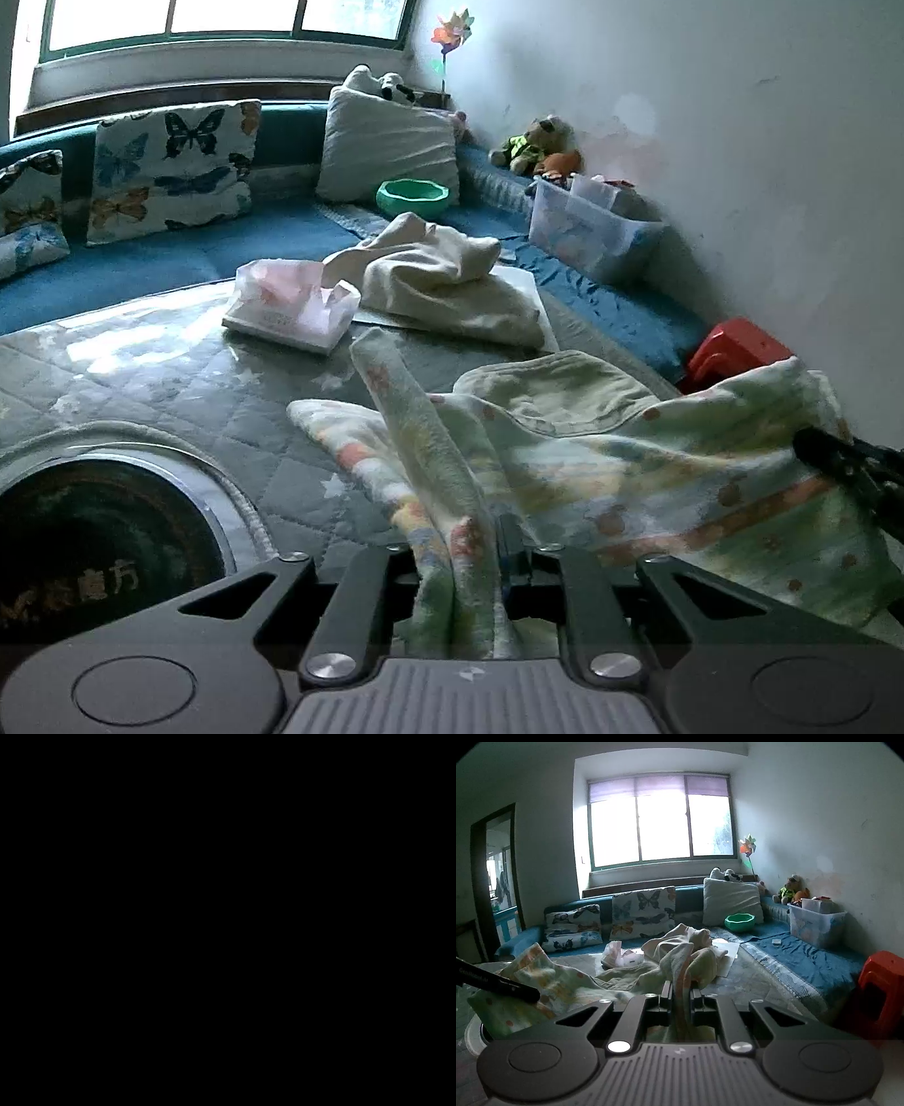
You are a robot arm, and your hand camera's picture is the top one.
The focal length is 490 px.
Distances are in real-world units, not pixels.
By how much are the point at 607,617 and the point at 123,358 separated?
0.468 metres

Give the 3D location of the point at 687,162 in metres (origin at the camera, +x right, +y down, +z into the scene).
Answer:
(0.798, -0.728, 1.446)

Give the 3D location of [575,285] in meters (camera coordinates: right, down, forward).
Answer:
(0.389, -0.261, 1.494)

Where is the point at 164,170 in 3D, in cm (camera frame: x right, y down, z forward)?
(-97.6, -68.6, 134.9)

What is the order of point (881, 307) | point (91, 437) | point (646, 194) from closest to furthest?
point (91, 437) → point (881, 307) → point (646, 194)

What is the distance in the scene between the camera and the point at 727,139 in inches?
51.29

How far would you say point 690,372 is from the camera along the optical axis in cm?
129.7

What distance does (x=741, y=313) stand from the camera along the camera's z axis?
1408 mm

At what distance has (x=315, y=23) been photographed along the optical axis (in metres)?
2.139

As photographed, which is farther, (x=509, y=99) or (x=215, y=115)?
(x=509, y=99)

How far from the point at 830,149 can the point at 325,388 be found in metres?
1.553

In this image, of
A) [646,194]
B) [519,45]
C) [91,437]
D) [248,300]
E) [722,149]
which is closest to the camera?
[91,437]

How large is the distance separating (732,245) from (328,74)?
7.062ft

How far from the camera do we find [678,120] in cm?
142.4

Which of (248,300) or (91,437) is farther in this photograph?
(248,300)

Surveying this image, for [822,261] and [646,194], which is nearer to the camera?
[822,261]

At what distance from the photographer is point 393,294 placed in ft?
1.697

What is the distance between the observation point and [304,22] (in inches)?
82.57

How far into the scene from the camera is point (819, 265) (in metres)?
1.157

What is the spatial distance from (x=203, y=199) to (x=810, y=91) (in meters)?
2.013

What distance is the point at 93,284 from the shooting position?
3.513 feet

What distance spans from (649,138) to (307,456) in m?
1.702

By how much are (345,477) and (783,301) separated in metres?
1.494
